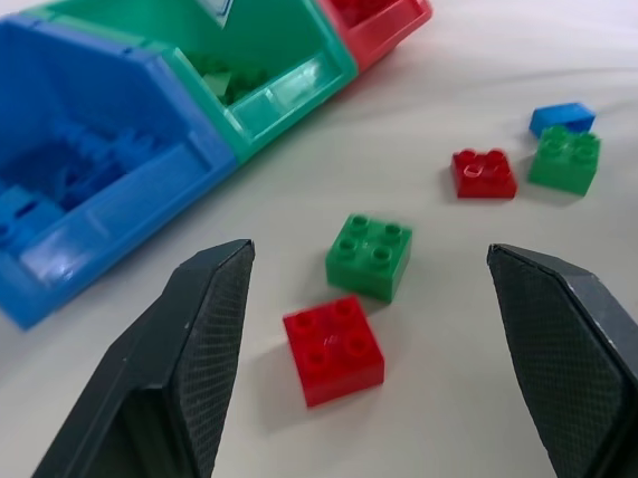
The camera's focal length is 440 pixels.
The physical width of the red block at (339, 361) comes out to 0.031 metres.
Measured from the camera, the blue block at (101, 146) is 0.259 metres away.
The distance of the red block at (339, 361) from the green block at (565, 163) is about 0.166 metres.
